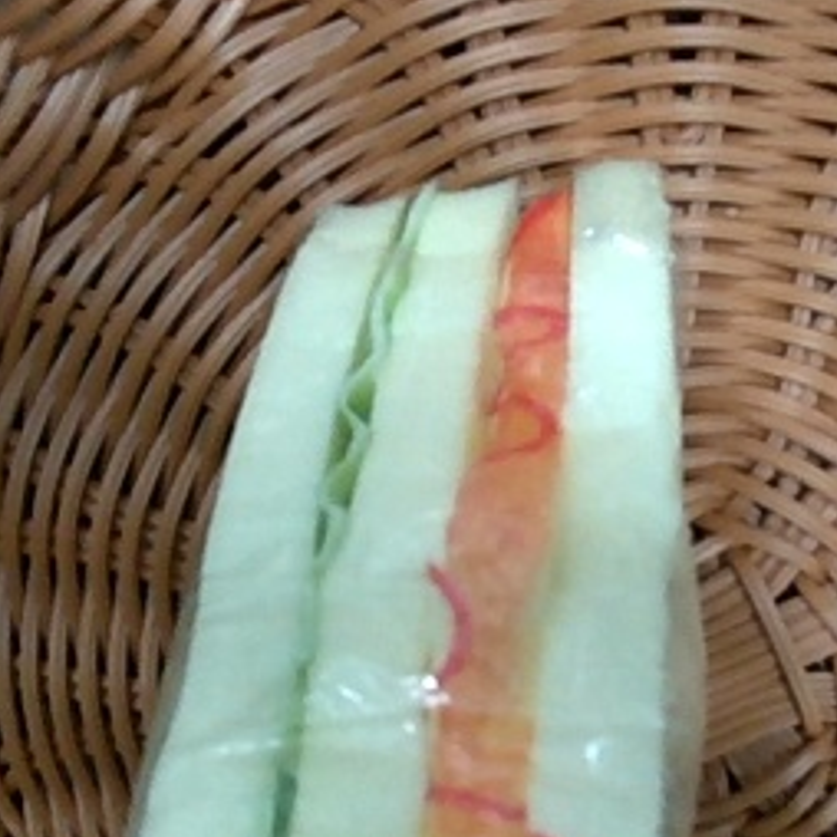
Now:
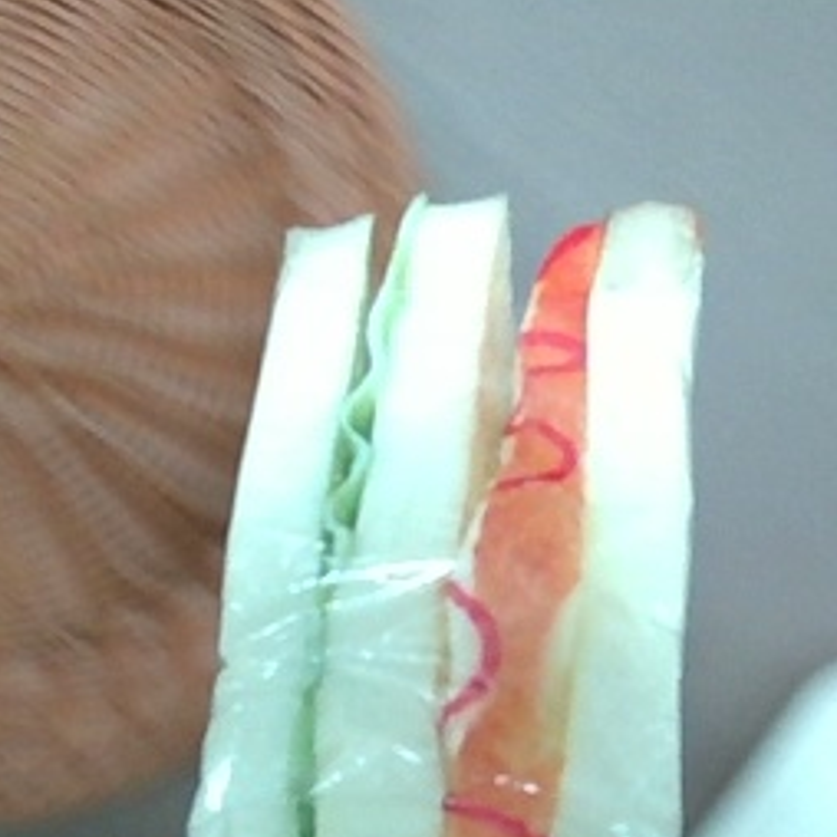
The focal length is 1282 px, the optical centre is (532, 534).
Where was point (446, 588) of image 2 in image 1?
moved
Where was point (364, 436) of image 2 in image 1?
moved
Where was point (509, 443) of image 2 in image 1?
moved
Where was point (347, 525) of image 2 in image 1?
moved
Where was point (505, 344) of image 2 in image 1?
moved
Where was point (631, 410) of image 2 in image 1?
moved
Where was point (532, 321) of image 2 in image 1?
moved
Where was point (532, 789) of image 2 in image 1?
moved
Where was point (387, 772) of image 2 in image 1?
moved
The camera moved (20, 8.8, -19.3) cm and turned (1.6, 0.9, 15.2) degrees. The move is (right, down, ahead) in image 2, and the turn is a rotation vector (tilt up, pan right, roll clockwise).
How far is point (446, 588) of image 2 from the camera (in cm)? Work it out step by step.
Match in image 1: it moved, so can't triangulate
Depth ~ 11.5 cm
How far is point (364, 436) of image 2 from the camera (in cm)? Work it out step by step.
Match in image 1: it moved, so can't triangulate
Depth ~ 12.5 cm
